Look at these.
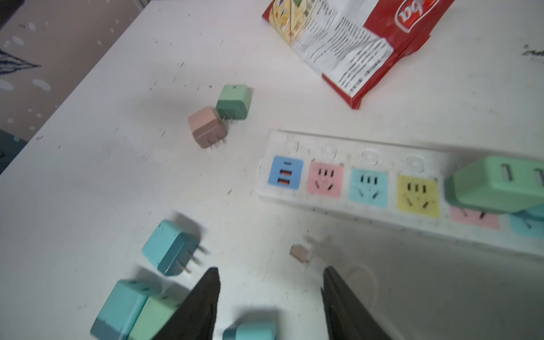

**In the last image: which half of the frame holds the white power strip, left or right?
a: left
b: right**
b

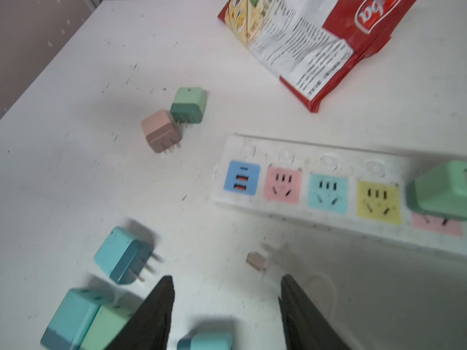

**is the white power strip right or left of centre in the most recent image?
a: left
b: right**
b

